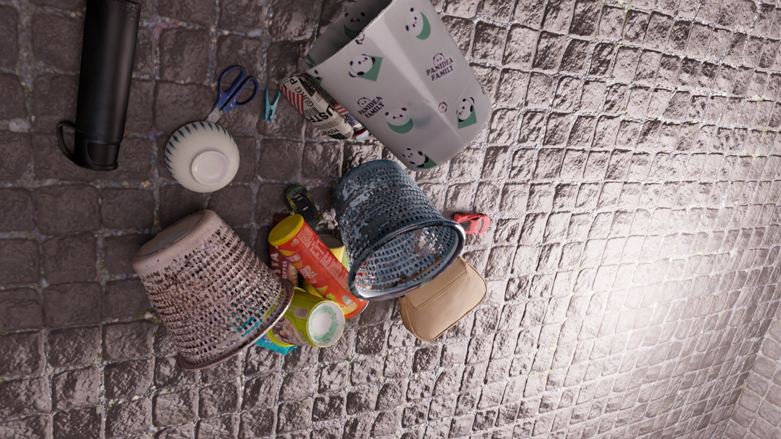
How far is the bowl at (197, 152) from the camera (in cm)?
90.3
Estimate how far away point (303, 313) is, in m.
0.940
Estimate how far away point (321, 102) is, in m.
0.940
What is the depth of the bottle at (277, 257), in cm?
104.9
